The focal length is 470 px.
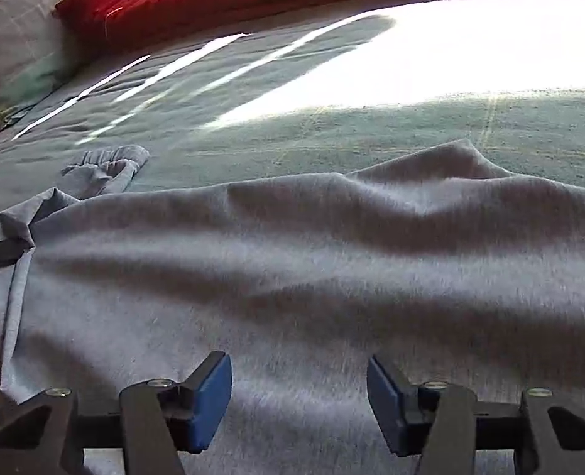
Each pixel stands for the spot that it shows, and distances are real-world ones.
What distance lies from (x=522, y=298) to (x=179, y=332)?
0.610 feet

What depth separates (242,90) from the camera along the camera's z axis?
0.56 m

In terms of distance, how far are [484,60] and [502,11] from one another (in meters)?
0.17

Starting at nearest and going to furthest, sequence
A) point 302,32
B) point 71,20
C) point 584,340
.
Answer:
point 584,340
point 302,32
point 71,20

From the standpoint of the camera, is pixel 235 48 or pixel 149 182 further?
pixel 235 48

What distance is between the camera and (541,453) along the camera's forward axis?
6.2 centimetres

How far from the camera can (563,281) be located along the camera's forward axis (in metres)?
0.19

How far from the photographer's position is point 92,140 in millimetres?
628

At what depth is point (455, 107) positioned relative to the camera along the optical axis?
0.36 metres

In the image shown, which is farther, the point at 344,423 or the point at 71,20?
the point at 71,20

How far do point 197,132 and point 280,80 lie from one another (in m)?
0.12

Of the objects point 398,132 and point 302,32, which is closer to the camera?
point 398,132

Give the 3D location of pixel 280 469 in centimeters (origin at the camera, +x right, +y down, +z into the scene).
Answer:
(-0.5, 9.8, 18.1)

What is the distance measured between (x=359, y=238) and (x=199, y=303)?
0.337 feet

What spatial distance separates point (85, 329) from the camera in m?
0.29

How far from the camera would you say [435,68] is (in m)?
0.43

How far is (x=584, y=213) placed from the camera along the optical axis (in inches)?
8.24

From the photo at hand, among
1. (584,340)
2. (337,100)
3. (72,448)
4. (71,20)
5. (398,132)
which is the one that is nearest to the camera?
(72,448)

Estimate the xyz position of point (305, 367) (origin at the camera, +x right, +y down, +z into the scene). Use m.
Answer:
(0.006, 0.061, 0.216)

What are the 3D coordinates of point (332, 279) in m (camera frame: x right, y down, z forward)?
(0.022, 0.022, 0.252)

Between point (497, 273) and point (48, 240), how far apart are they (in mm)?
393

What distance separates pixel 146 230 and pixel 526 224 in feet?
0.90

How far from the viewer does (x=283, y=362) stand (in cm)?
22.3
